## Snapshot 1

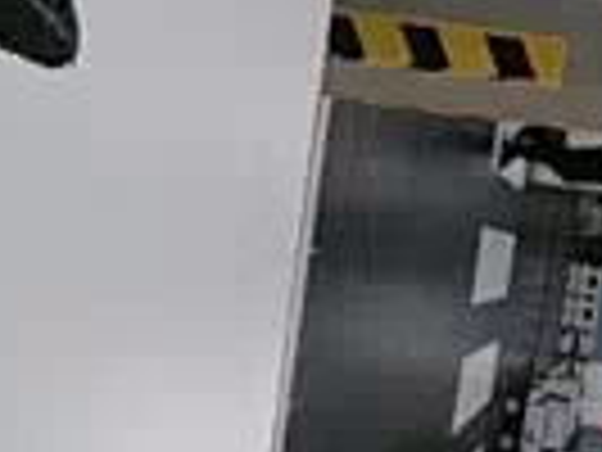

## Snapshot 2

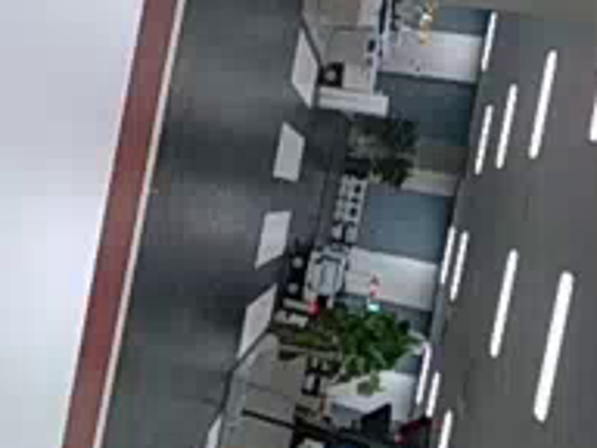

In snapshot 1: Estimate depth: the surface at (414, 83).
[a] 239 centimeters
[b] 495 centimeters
a
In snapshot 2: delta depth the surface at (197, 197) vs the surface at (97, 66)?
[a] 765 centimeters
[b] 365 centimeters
b
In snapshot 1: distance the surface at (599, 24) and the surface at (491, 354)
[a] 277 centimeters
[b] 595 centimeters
b
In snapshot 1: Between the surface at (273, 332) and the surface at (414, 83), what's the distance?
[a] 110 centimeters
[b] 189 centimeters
b
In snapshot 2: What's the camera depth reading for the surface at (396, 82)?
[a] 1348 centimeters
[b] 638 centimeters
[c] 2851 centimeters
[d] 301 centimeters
a
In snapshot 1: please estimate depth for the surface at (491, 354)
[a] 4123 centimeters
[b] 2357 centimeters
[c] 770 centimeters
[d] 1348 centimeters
c
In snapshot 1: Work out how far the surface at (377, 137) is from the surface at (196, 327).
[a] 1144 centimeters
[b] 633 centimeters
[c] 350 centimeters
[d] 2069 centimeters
c
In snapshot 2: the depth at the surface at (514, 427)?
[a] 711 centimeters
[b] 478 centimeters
a
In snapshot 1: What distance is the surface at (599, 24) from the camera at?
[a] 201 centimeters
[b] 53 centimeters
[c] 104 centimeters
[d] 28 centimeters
a
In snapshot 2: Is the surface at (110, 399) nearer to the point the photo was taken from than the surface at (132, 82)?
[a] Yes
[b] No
b
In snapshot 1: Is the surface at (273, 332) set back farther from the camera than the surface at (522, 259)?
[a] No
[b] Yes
a
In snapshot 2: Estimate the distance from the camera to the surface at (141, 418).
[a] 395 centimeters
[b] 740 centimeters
a
